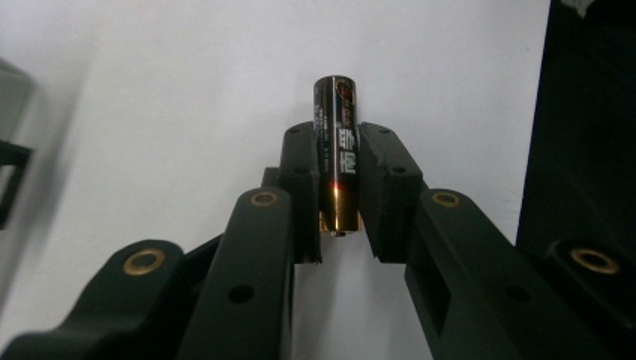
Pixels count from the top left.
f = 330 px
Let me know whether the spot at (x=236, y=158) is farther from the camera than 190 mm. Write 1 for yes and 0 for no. 0
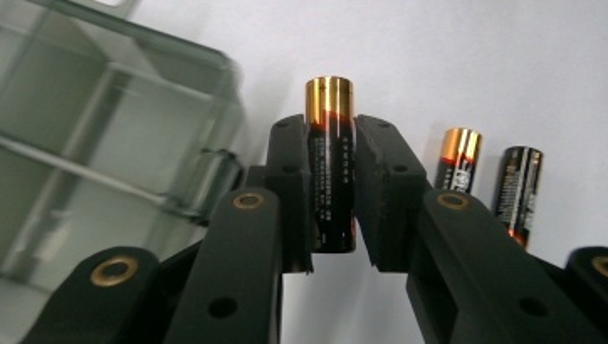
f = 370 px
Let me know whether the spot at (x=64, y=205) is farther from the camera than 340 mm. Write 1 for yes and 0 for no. 0
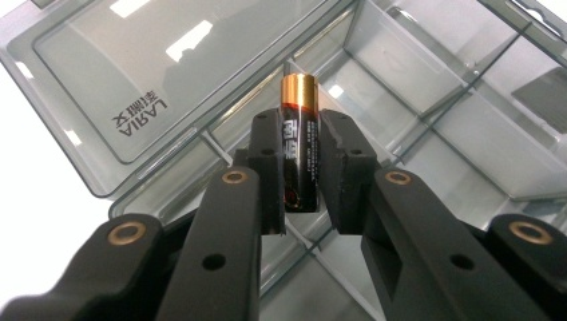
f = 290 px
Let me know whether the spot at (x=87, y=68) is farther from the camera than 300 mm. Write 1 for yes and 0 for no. 0
